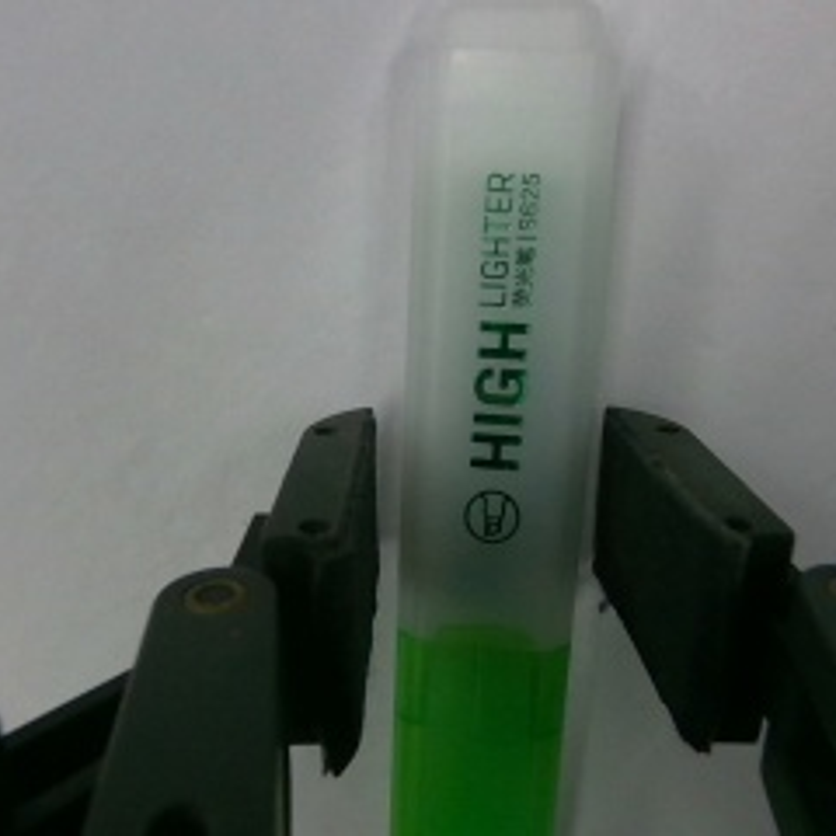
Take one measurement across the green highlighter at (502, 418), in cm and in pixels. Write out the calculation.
Physical size ~ 2.2 cm
Endpoints: (405, 415), (593, 421)
Size in the image = sqrt((593 - 405)**2 + (421 - 415)**2) = 188 px
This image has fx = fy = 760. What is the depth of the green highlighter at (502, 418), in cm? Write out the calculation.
Depth = focal length * physical size / size in the image = 760 * 2.2 / 188 = 8.9 cm
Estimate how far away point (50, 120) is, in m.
0.116
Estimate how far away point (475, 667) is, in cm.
9.0
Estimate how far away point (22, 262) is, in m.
0.119
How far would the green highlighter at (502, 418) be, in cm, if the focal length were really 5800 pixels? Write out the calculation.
Depth = focal length * physical size / size in the image = 5800 * 2.2 / 188 = 67.9 cm
